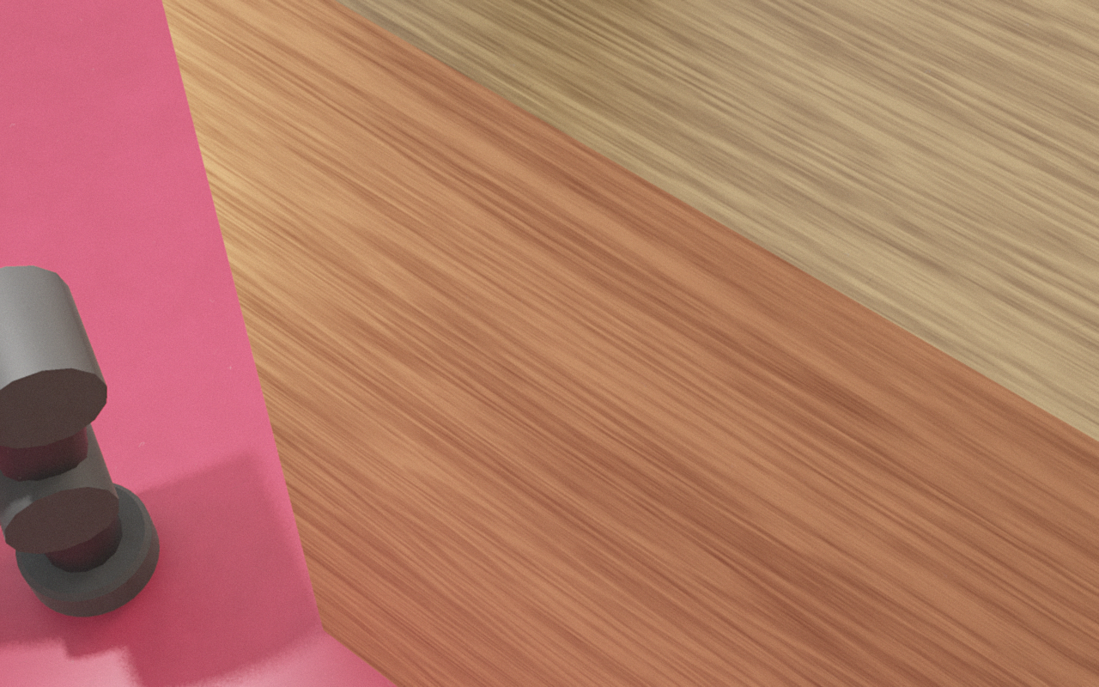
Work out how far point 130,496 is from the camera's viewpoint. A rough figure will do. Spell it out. ninety-five centimetres
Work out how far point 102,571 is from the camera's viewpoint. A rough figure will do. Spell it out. ninety-two centimetres
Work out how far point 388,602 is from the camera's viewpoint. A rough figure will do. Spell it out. seventy-nine centimetres
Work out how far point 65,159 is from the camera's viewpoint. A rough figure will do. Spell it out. one hundred sixteen centimetres
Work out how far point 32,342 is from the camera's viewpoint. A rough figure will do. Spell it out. seventy-two centimetres
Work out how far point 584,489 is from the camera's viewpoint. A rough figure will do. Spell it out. fifty-two centimetres
